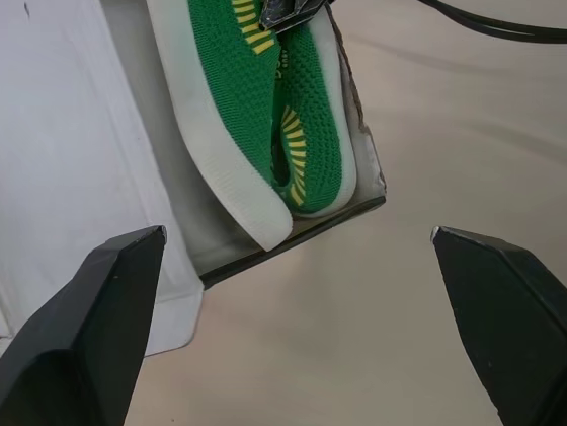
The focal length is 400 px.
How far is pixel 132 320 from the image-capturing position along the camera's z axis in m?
0.08

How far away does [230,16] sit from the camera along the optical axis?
0.535 feet

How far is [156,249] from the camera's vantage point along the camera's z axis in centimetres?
9.6

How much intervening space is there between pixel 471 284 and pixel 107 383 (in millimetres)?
75

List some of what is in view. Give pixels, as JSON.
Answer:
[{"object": "shoes", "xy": [279, 97]}]

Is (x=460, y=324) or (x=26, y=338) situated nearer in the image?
(x=26, y=338)

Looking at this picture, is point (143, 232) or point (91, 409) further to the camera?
point (143, 232)

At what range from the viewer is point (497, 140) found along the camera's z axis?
29.6 cm

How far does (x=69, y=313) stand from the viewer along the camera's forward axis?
0.06m

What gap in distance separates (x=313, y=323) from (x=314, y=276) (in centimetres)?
2.9

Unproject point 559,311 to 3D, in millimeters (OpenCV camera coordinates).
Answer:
(44, 16, 65)

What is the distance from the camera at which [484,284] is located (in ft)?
0.27

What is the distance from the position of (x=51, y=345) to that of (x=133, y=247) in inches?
1.05

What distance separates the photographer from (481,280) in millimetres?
84

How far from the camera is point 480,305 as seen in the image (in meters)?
0.08

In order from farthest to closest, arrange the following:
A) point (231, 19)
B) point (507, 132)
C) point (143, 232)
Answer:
point (507, 132)
point (231, 19)
point (143, 232)

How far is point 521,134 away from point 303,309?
204 millimetres

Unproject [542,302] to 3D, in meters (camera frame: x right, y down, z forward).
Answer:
(0.043, 0.015, 0.067)
